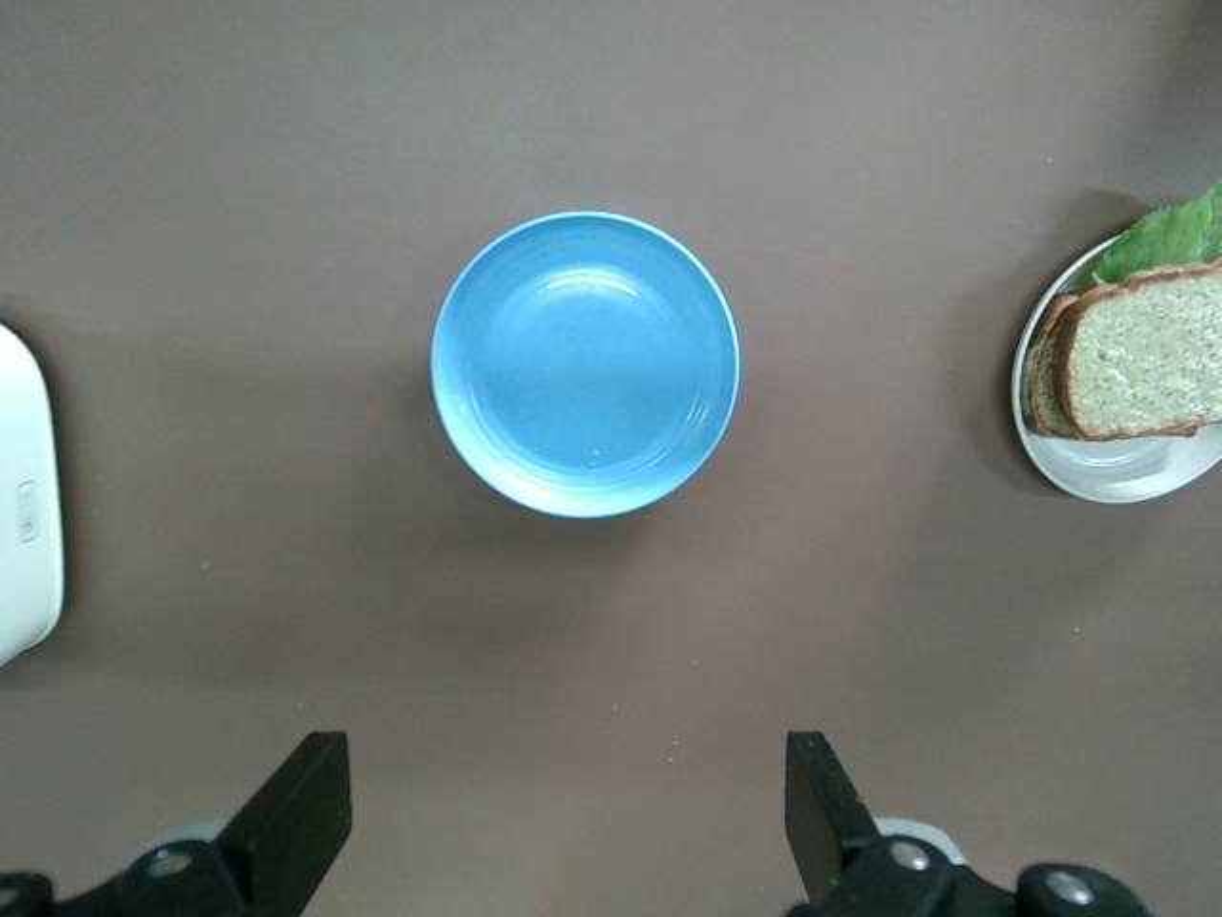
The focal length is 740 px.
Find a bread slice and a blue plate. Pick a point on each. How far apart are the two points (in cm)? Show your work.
Bread slice: at (1138, 339), depth ≈ 48.2 cm
Blue plate: at (587, 342), depth ≈ 49.3 cm
Gap across the image ≈ 36.3 cm
Depth gap = 49.3 − 48.2 = 1.1 cm
Total distance = √(gap across the image² + depth gap²) = √(36.3² + 1.1²) = 36.3 cm
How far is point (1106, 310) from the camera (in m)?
0.47
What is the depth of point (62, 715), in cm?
53.9
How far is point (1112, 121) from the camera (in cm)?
49.2
